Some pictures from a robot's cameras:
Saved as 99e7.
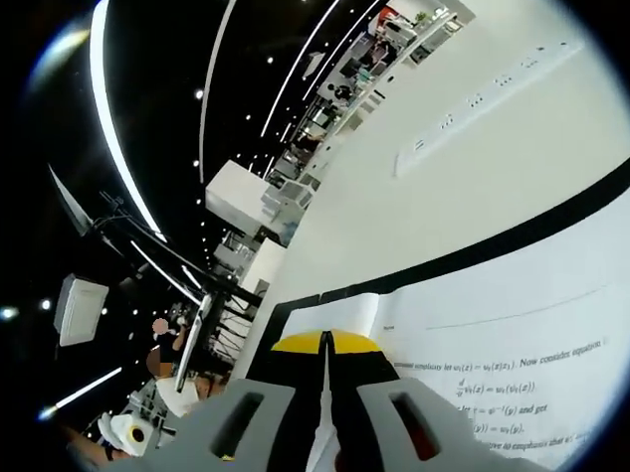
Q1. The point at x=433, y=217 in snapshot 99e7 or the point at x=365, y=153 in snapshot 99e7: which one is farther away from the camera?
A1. I think the point at x=365, y=153 in snapshot 99e7.

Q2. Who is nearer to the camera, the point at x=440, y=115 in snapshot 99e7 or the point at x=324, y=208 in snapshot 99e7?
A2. The point at x=440, y=115 in snapshot 99e7 sits closer.

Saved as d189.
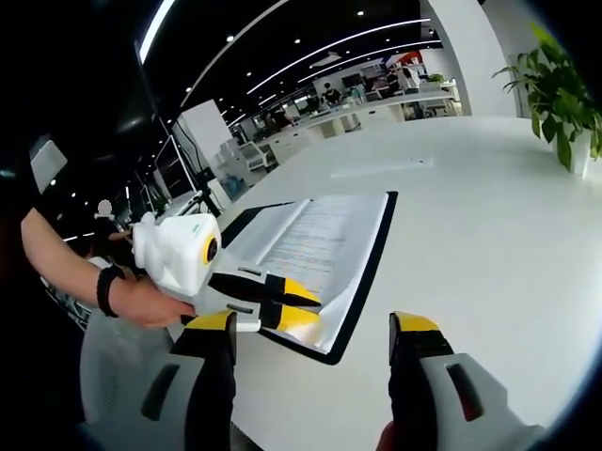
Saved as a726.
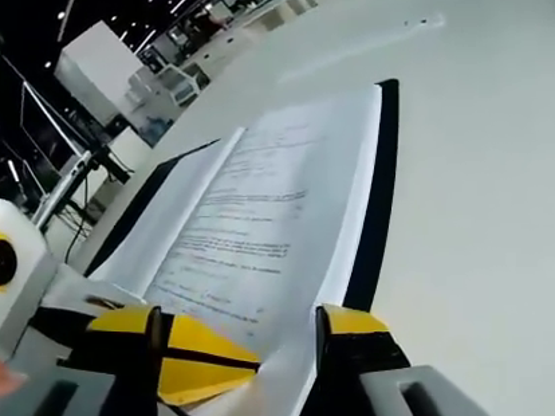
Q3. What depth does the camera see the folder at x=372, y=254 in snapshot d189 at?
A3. 257 mm.

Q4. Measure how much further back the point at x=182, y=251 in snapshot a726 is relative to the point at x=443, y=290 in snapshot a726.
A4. About 131 mm further away.

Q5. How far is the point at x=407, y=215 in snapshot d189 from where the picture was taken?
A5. The depth is 290 mm.

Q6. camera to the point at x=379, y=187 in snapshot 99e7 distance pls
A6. The point at x=379, y=187 in snapshot 99e7 sits about 224 mm away.

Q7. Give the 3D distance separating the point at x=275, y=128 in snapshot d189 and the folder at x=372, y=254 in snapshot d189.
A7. Around 5328 mm.

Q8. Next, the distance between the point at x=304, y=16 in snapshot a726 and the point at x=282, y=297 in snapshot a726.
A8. Close to 910 mm.

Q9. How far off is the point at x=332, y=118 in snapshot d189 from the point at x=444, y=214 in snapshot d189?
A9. Somewhere around 2636 mm.

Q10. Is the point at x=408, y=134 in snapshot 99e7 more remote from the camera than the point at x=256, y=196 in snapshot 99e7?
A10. nope

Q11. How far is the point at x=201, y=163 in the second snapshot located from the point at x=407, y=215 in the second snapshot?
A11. Around 4727 mm, point to point.

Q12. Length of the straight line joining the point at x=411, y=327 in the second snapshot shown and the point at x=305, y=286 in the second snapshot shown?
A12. The distance is about 196 mm.

